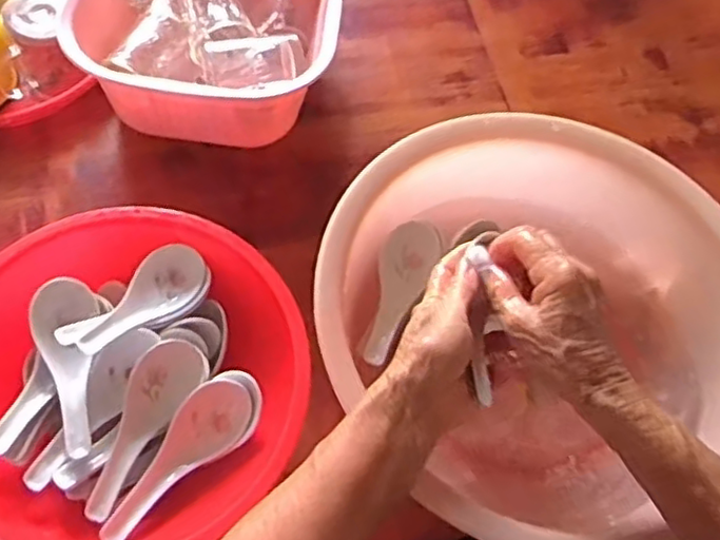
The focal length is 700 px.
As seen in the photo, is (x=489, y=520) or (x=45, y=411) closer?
(x=489, y=520)

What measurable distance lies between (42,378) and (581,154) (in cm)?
45.3

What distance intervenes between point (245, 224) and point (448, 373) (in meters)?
0.261

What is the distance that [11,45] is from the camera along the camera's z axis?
23.54 inches

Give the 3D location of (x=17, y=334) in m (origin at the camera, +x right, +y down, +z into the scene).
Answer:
(-0.243, 0.046, 0.484)

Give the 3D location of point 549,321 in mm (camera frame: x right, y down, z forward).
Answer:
(112, 30, 426)

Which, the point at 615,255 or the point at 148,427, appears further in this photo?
the point at 615,255

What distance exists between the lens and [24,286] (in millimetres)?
489

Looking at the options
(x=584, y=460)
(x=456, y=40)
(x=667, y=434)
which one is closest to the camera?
(x=667, y=434)

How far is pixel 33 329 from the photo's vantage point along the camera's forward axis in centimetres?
48.1

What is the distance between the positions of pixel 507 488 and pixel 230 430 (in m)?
0.206

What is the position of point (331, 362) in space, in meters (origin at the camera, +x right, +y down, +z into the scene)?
(-0.019, 0.060, 0.459)

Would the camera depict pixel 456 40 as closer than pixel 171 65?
No

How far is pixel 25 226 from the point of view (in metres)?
0.583

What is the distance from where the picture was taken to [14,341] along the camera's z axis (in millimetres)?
482

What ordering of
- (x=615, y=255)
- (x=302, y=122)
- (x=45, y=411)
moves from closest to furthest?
1. (x=45, y=411)
2. (x=615, y=255)
3. (x=302, y=122)

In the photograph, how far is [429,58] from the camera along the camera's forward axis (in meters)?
0.734

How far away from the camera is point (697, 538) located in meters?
0.408

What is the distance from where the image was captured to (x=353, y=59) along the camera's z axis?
717mm

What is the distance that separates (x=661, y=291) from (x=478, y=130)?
20.1 cm

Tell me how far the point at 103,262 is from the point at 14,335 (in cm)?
8.1

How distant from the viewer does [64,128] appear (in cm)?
63.8

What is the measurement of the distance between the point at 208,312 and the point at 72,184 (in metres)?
0.196
